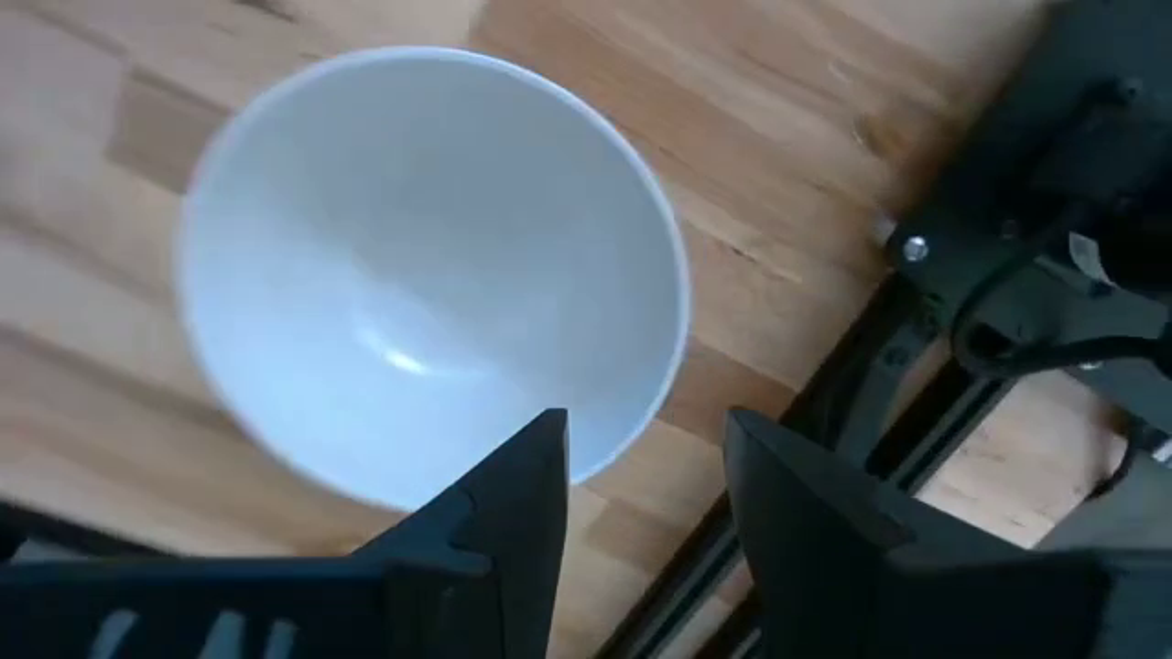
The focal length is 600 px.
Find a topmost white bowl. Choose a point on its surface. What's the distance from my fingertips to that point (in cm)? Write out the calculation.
Where the fingertips would meet: at (655, 432), depth: about 10.9 cm
Topmost white bowl: at (433, 266), depth: about 24.0 cm
Forward = object depth - fingertip depth = 24.0 - 10.9 = 13.1 cm
Right of the fingertips: about -7.6 cm
Down from the fingertips: about -4.4 cm
Straight-line distance = sqrt(forward^2 + right^2 + down^2) = sqrt(13.1^2 + (-7.6)^2 + (-4.4)^2) = 15.8 cm
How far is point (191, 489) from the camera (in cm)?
29.3
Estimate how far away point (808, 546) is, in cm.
7.4
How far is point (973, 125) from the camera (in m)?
0.245
